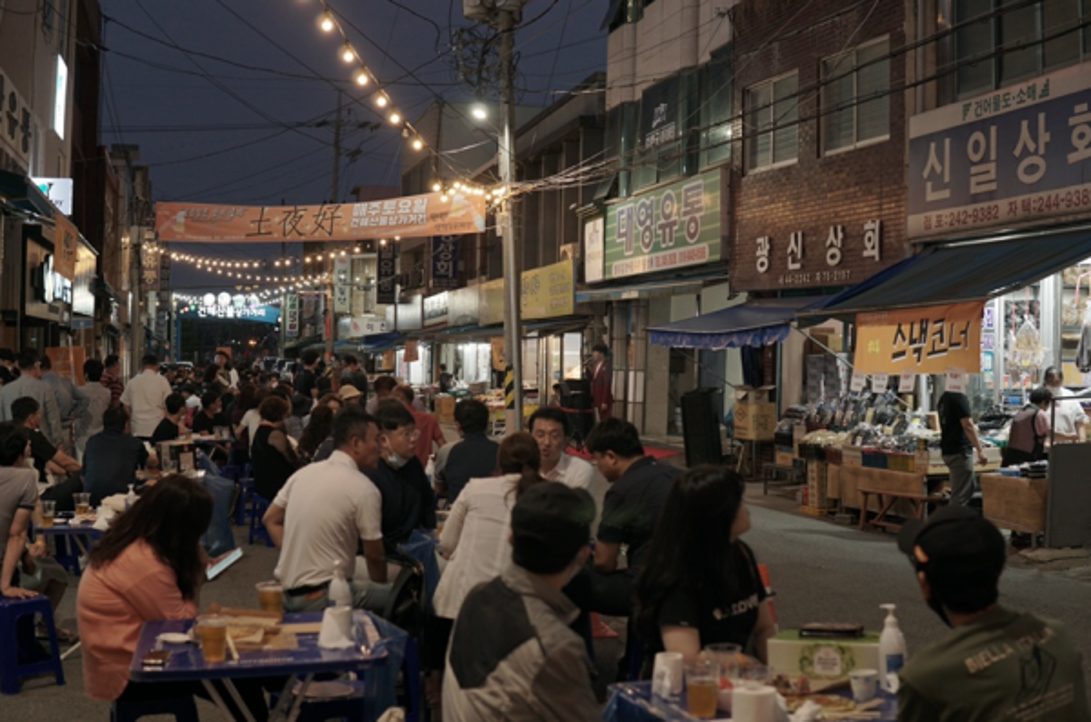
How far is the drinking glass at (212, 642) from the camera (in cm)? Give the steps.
Edge pixels: (210, 617), (210, 663)
Real size ≈ 19.9 cm
Size in pixels = 663 − 617 = 46 px
Focal length ≈ 1210 px
Distance from the camera = focal length × real size ÷ size in pixels = 1210 × 19.9 ÷ 46 = 523.5 cm
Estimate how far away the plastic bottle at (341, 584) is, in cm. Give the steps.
Edge pixels: (338, 559), (338, 607)
Real size ≈ 22.7 cm
Size in pixels = 607 − 559 = 48 px
Distance from the camera = focal length × real size ÷ size in pixels = 1210 × 22.7 ÷ 48 = 572.2 cm
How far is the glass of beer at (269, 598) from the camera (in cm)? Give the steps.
Edge pixels: (274, 579), (274, 614)
Real size ≈ 17.6 cm
Size in pixels = 614 − 579 = 35 px
Distance from the camera = focal length × real size ÷ size in pixels = 1210 × 17.6 ÷ 35 = 608.5 cm
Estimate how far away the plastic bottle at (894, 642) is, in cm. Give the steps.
Edge pixels: (892, 603), (892, 693)
Real size ≈ 36.3 cm
Size in pixels = 693 − 603 = 90 px
Distance from the camera = focal length × real size ÷ size in pixels = 1210 × 36.3 ÷ 90 = 488.0 cm
